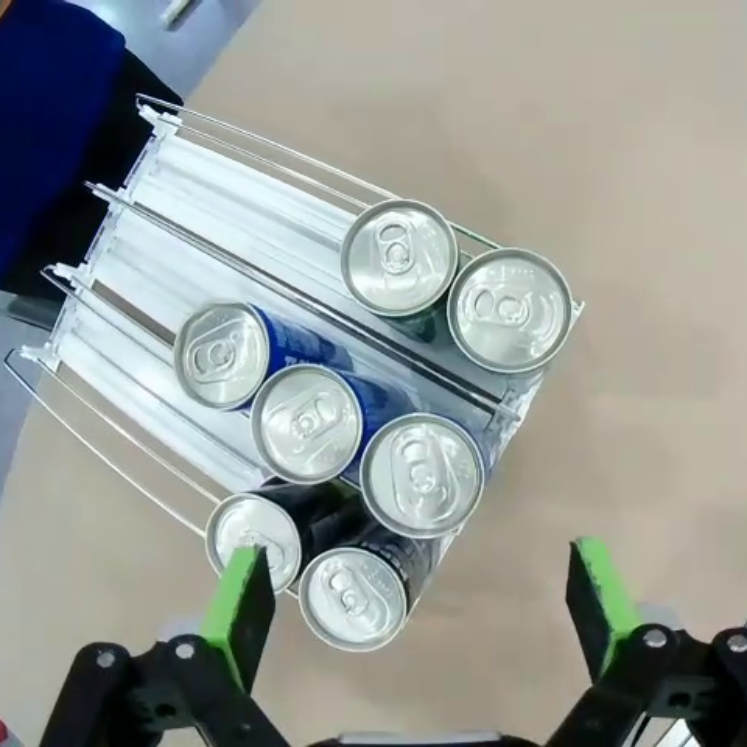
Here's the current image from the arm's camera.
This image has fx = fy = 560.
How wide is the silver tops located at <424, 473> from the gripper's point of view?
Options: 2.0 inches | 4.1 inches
2.0 inches
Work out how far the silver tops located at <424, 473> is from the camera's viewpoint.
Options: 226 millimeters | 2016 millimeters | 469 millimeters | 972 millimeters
226 millimeters
